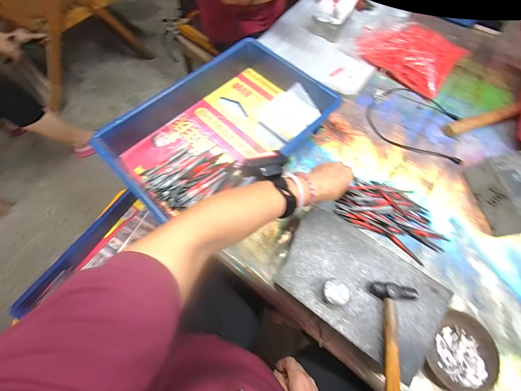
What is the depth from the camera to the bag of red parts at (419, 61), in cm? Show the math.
Edges: (363, 32), (445, 81)
Real size across the line of sight ≈ 24.6 cm
Size in the image = √((445 − 363)² + (81 − 32)²) = 96 px
Focal length ≈ 230 px
Distance = focal length × real size / size in the image = 230 × 24.6 / 96 = 58.9 cm
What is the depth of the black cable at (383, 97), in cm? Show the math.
Edges: (402, 87), (458, 164)
Real size across the line of sight ≈ 22.6 cm
Size in the image = √((458 − 402)² + (164 − 87)²) = 95 px
Distance = focal length × real size / size in the image = 230 × 22.6 / 95 = 54.7 cm
